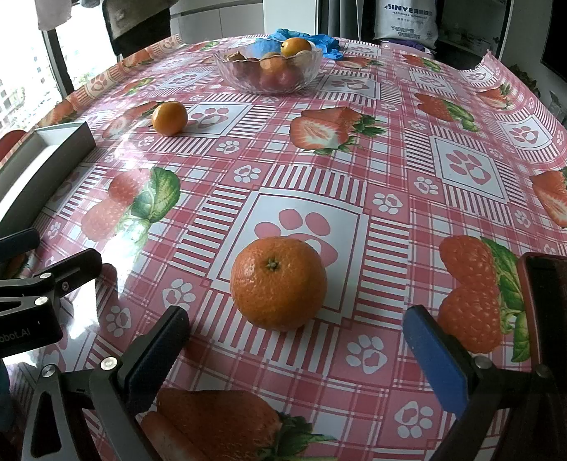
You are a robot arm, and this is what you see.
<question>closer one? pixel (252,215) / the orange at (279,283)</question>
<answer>The nearer one is the orange at (279,283).</answer>
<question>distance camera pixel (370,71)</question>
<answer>Looks like 306 millimeters.</answer>
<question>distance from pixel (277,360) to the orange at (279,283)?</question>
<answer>About 38 millimeters apart.</answer>
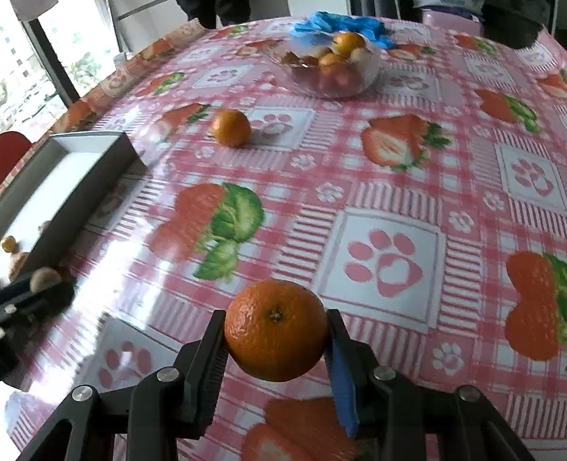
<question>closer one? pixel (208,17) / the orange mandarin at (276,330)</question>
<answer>The nearer one is the orange mandarin at (276,330).</answer>
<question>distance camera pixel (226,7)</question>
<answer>Looks like 980 millimeters.</answer>
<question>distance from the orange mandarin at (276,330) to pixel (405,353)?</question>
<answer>About 82 millimeters apart.</answer>
